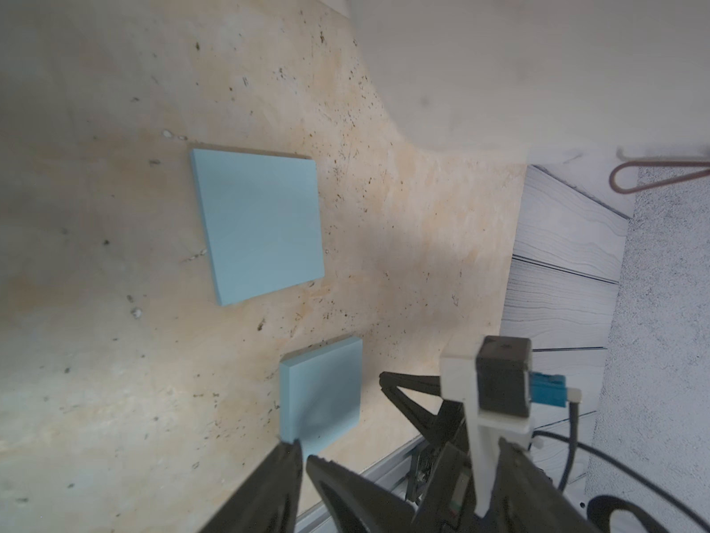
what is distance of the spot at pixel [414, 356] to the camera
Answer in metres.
Its depth is about 0.361 metres.
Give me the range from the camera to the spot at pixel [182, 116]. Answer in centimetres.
It's roughly 15.4 centimetres from the lens.
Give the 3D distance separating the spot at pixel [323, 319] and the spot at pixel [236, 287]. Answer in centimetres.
That's roughly 7.8 centimetres.
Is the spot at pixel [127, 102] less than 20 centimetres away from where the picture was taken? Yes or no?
Yes
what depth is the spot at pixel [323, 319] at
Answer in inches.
About 9.3 inches.
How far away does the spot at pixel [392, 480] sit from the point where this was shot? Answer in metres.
The depth is 0.354 metres.
